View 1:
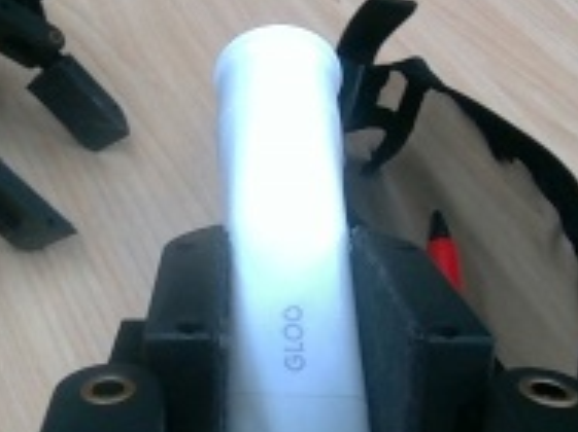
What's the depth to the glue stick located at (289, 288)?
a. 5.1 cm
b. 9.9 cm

b.

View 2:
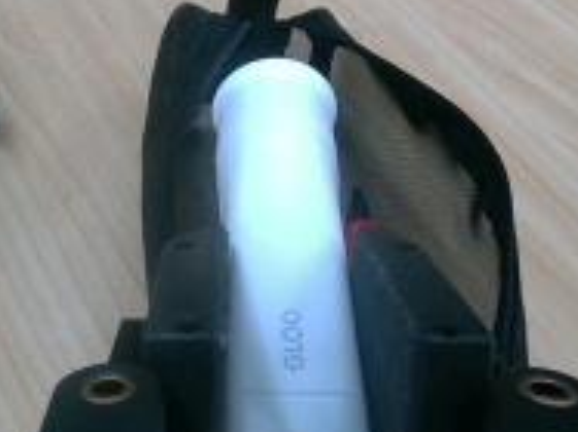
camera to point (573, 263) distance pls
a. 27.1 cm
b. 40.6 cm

a.

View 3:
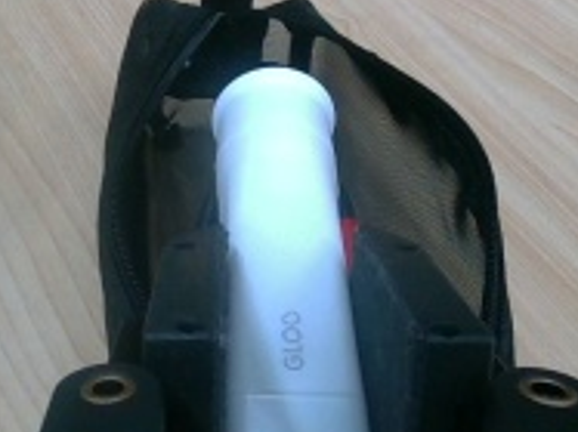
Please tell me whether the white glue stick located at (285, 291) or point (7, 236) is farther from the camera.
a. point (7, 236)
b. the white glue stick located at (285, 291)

a.

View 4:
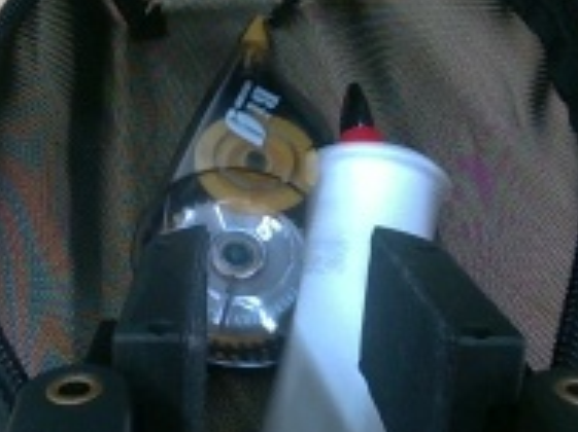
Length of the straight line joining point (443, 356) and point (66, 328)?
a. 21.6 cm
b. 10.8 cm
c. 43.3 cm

b.

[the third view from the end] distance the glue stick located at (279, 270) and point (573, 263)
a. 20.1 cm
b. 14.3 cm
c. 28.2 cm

a.

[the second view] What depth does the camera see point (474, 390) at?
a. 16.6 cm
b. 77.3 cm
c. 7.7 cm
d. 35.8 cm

c.

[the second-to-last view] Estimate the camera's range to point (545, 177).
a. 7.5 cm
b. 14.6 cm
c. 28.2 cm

c.

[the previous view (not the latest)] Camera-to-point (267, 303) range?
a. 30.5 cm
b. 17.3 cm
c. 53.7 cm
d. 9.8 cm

d.

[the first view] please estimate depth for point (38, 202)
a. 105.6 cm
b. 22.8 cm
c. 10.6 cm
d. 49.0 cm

b.

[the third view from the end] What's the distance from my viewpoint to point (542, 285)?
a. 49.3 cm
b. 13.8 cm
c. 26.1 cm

c.

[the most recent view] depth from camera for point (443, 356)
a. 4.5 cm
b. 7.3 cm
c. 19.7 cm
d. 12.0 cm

b.

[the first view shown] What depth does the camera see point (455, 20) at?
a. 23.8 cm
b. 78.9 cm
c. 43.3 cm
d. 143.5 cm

c.

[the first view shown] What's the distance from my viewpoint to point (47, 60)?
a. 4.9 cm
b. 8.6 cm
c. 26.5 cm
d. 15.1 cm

c.

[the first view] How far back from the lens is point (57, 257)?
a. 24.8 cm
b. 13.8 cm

a.

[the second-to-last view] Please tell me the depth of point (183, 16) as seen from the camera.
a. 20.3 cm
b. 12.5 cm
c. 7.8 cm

a.

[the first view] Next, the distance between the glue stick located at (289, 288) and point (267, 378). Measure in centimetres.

1.5 cm

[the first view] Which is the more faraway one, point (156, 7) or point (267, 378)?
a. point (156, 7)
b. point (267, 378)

a.

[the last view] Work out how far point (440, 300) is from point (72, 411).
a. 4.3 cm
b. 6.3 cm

a.

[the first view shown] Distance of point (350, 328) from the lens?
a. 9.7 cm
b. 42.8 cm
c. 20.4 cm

a.

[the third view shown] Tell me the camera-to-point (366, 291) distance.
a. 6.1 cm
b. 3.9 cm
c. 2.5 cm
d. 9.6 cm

d.

